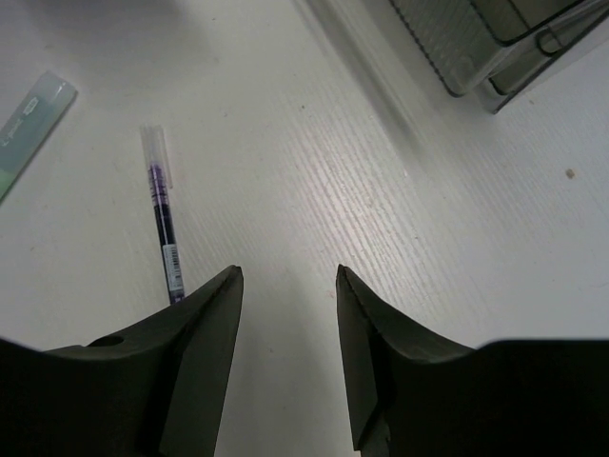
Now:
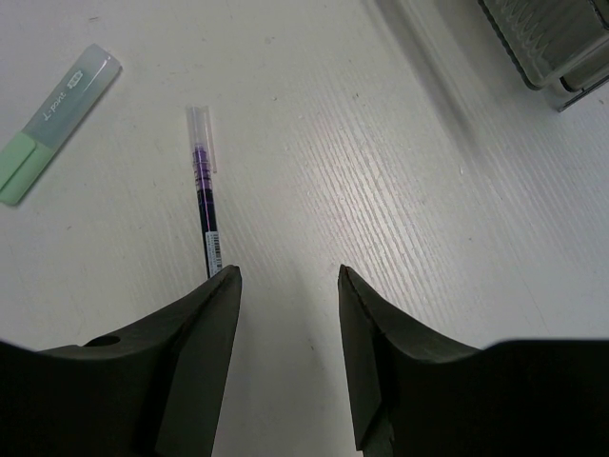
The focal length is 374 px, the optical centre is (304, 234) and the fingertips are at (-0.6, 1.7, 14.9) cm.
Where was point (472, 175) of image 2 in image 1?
[416, 177]
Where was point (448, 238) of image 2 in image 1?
[396, 238]
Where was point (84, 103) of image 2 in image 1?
[41, 128]
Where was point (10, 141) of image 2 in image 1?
out of view
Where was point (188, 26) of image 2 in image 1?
[140, 49]
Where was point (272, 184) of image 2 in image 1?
[226, 196]
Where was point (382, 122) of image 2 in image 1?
[327, 131]
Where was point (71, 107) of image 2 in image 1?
[28, 133]
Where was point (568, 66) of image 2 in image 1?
[480, 75]
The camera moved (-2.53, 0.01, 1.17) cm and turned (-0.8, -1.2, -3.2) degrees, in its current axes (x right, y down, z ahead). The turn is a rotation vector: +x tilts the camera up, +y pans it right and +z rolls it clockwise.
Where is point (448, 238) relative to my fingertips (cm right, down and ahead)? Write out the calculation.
Same point in image 1: (396, 238)
Lens distortion: small
Corrected for the turn = (396, 238) rotated by (0.8, 1.2, 3.2) degrees = (404, 238)
Disparity in x = 404 - 448 = -44 px
Pixels from centre = 404 - 304 = 100 px
Depth = (focal length · move right - pixels from centre · move ahead) / disparity = (374 · (-2.53) - 100 · 1.17) / (-44) = (-946.22 - 117) / (-44) = -1063.22 / (-44) = 24.2 cm
Right of the camera = (x - centre x) · depth / focal length = (448 - 304) · 24.2 / 374 = 9.3 cm
Down from the camera = (y - centre y) · depth / focal length = (238 - 234) · 24.2 / 374 = 0.3 cm
Offset = (right, down, depth) - fingertips = (9.3, 0.3, 24.2) - (-0.6, 1.7, 14.9) = (9.9, -1.4, 9.3) cm
Is that point where the fingertips would close? no
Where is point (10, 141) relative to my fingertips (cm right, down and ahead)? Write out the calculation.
Same point in image 1: out of view, so can't triangulate
Depth ≈ 23.1 cm
Right of the camera ≈ -18.4 cm
Down from the camera ≈ -5.8 cm
Offset = (right, down, depth) - fingertips = (-18.4, -5.8, 23.1) - (-0.6, 1.7, 14.9) = (-17.8, -7.5, 8.2) cm
Is that point where the fingertips would close? no
